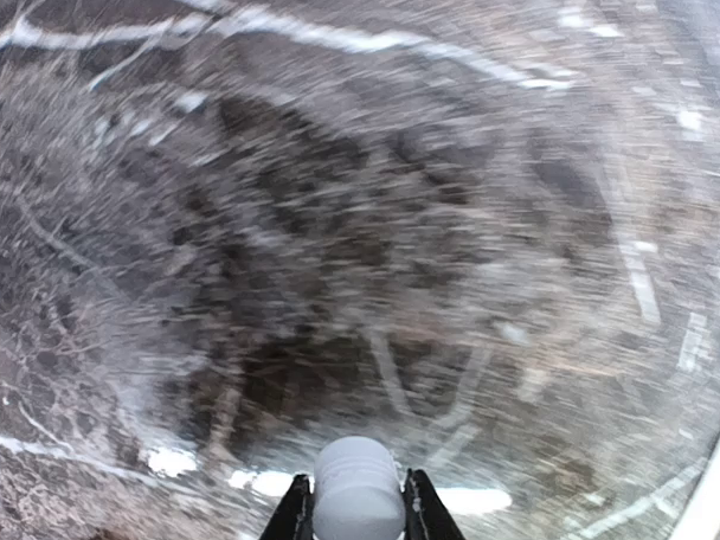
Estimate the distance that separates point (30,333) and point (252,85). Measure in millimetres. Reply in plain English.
That's roughly 118 mm.
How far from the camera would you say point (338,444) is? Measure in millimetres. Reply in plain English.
I'd estimate 102 mm.
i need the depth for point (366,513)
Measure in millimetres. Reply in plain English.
Approximately 81 mm.
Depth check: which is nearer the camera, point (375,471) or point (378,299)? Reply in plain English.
Should be point (375,471).
